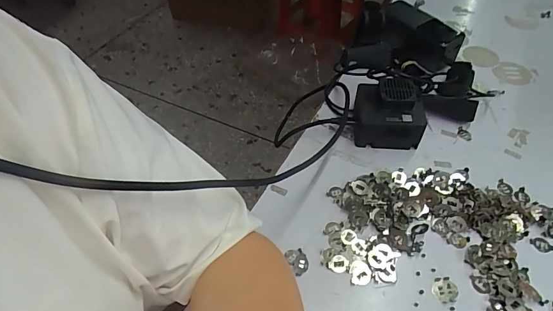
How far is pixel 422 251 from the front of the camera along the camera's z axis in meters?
0.360

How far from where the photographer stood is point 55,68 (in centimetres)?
18.8

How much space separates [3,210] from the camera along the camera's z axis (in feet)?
0.528

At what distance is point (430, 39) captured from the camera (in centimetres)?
51.8

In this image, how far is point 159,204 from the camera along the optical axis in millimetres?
226

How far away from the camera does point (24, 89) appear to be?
0.169 m

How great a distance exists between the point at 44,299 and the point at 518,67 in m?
0.641

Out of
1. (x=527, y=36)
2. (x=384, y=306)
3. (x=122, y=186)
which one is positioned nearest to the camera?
(x=122, y=186)

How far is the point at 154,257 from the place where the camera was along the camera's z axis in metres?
0.234

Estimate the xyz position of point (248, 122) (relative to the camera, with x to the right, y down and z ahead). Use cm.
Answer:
(-13.0, -15.2, 167.1)

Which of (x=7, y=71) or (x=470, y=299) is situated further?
(x=470, y=299)

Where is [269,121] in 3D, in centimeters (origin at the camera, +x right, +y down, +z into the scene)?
(-3.0, -15.1, 162.0)

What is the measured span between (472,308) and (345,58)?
1.194 ft

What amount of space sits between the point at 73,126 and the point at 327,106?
1.195ft

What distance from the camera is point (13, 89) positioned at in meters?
0.165

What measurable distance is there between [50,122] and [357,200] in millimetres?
304

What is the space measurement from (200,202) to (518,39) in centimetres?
60.8

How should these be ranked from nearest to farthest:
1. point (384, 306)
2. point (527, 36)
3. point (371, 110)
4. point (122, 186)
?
point (122, 186), point (384, 306), point (371, 110), point (527, 36)

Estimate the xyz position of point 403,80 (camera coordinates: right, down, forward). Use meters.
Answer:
(0.154, -0.091, 0.441)

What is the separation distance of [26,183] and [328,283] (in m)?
0.261

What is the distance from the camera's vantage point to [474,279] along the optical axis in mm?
343

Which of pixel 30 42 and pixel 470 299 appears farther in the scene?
pixel 470 299

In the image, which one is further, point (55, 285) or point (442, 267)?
point (442, 267)
